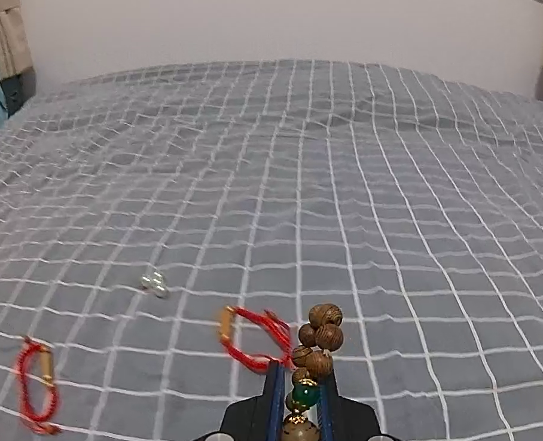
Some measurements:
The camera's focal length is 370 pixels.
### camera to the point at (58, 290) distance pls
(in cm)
32.0

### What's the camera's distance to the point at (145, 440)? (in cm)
19.6

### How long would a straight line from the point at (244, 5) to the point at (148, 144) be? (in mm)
576

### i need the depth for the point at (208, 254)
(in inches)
14.6

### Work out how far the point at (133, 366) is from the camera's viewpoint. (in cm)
24.6

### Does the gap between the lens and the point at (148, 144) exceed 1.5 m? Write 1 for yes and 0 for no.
0

